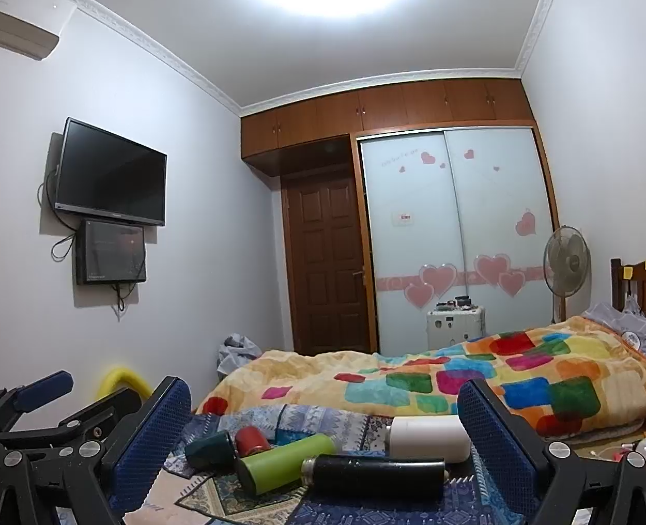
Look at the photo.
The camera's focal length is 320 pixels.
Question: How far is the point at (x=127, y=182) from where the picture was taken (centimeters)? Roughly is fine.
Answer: 137 cm

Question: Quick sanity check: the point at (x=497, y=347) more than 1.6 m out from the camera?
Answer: no

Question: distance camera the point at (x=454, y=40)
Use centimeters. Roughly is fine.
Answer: 178 cm

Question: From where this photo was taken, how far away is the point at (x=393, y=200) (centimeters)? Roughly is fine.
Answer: 238 cm

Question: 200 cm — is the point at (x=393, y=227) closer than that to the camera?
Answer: no

